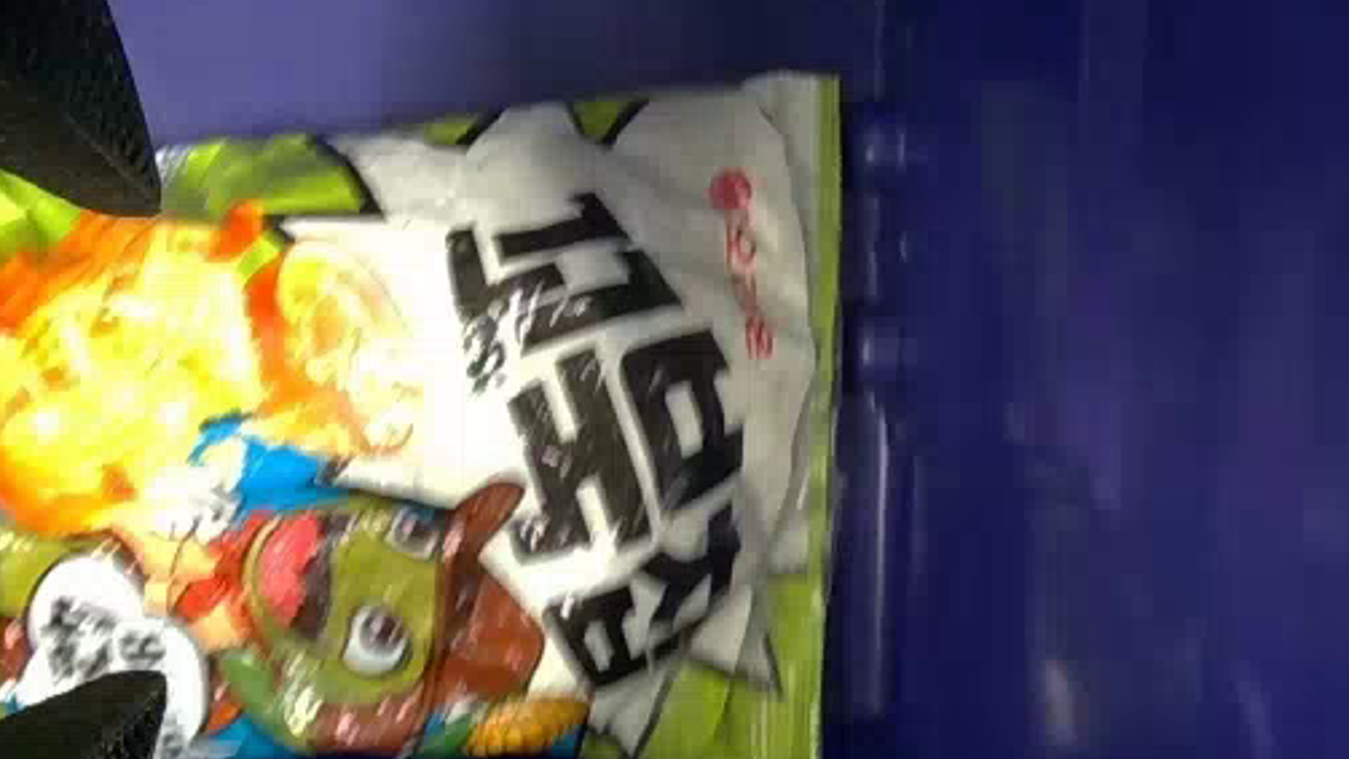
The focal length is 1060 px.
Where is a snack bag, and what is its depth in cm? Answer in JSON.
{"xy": [392, 419], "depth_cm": 21.3}
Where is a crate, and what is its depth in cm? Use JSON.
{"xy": [1143, 392], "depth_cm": 18.6}
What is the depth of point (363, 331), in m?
0.210
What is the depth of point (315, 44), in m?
0.253
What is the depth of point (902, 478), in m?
0.272
